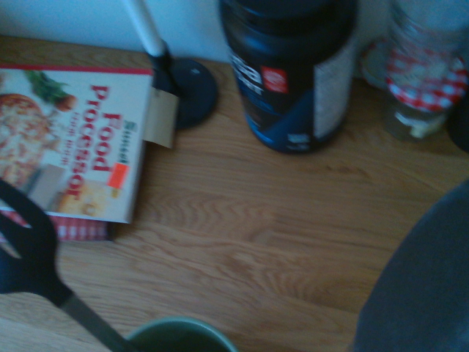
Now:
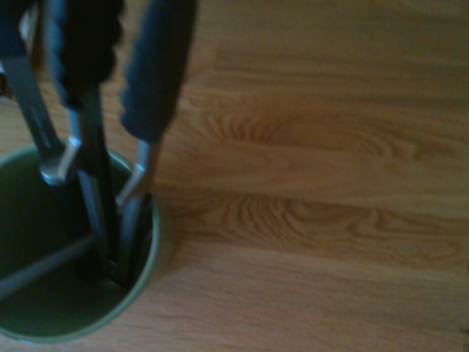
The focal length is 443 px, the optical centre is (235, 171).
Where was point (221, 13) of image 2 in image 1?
[279, 187]
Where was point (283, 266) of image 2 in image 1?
out of view
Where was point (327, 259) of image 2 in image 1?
out of view
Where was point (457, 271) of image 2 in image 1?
out of view
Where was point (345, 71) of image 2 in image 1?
[380, 244]
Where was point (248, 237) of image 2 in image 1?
out of view
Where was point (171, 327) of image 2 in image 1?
out of view
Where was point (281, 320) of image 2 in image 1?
out of view
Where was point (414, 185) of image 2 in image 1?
out of view
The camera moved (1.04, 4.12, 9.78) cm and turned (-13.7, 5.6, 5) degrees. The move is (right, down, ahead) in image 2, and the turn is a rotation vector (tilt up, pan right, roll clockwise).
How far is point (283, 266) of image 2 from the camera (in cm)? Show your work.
Same point in image 1: out of view, so can't triangulate
Depth by eye ≈ 39.4 cm
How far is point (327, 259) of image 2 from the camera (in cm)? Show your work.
Same point in image 1: out of view, so can't triangulate
Depth by eye ≈ 39.4 cm
